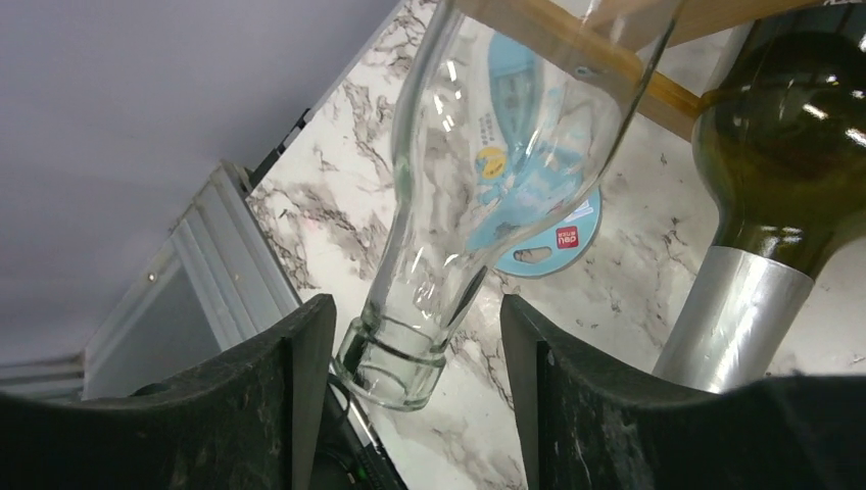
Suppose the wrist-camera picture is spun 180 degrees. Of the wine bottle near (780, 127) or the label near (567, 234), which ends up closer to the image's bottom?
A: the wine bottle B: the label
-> A
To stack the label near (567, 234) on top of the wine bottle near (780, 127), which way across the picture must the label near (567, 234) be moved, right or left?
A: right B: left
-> A
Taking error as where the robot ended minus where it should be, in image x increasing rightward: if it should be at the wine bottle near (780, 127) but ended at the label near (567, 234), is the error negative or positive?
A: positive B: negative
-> B
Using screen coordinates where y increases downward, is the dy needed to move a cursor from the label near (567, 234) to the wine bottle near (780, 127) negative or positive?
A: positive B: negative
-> B
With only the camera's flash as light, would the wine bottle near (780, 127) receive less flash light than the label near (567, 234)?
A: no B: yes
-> A
